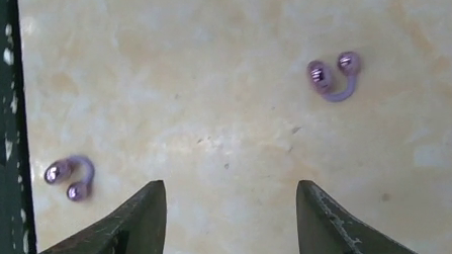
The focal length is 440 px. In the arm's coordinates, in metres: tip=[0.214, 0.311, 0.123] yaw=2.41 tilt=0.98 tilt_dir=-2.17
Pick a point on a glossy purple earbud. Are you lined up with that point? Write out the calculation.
Glossy purple earbud: at (348, 58)
Spot straight below the gripper: (269, 184)
Error right in the picture ≈ 0.046 m
Error up in the picture ≈ 0.070 m
Picture right, in the arm's axes = (cos(yaw), sin(yaw)) = (cos(2.41), sin(2.41)) = (-0.744, 0.668)
Picture up, in the arm's axes = (-sin(yaw), cos(yaw)) = (-0.668, -0.744)
Move = error right × picture right + error up × picture up = 0.046 × (-0.744, 0.668) + 0.070 × (-0.668, -0.744) = (-0.081, -0.021) m
Goal = tip + move = (0.214, 0.311) + (-0.081, -0.021) = (0.133, 0.290) m
Length of the move = √((-0.081)² + (-0.021)²) = 0.084 m
Lined up (within 0.02 m)? 0.084 ≥ 0.02, so no
